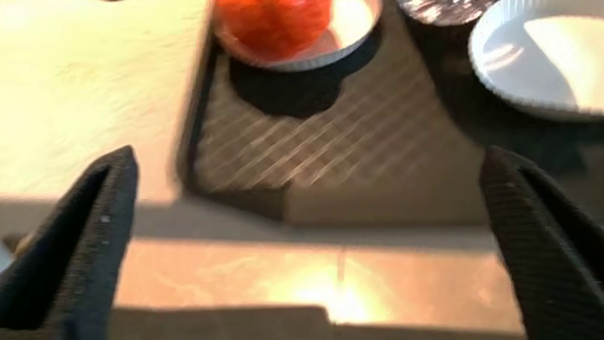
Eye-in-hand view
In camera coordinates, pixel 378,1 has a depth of 37.9cm.
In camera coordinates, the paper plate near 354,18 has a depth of 37.9cm.
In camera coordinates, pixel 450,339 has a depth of 109.8cm.
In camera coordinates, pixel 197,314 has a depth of 116.1cm.
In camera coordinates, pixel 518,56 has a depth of 33.7cm.
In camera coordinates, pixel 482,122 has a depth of 32.7cm.
